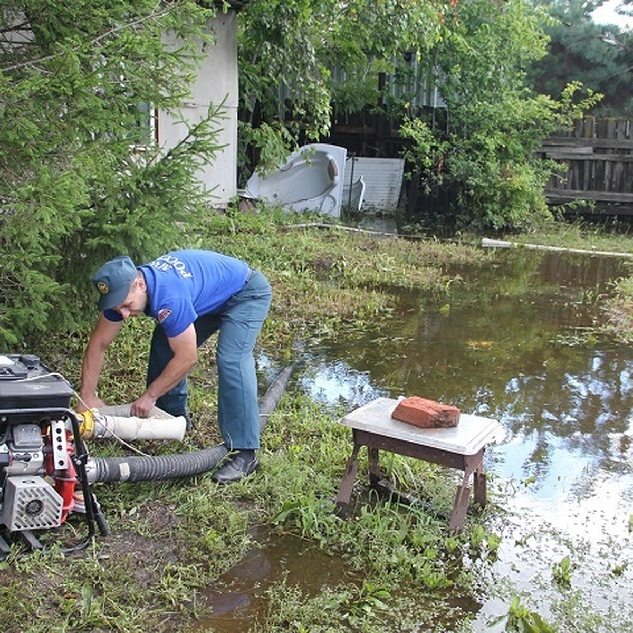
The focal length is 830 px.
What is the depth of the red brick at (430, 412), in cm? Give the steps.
Edge pixels: (395, 406), (458, 423)
True size ≈ 32.8 cm
Size in the image = √((458 - 395)² + (423 - 406)²) = 65 px
Depth = focal length × true size / size in the image = 830 × 32.8 / 65 = 418.8 cm
